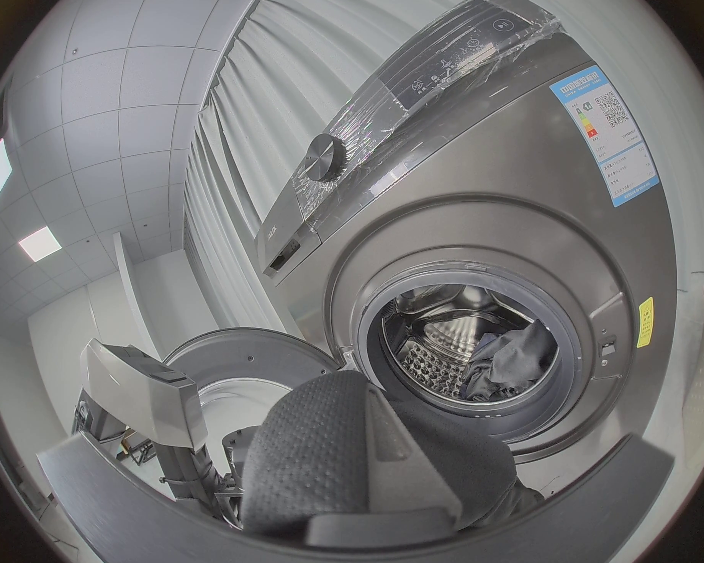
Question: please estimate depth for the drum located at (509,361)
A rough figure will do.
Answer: Approx. 28 cm

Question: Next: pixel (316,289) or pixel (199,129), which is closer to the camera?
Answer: Pixel (316,289)

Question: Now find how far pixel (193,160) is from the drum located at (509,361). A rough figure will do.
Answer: Approx. 274 cm

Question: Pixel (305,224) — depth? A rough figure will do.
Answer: Approx. 28 cm

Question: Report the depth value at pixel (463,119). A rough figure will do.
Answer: Approx. 13 cm

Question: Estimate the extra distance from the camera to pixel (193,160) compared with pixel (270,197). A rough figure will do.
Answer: Approx. 41 cm

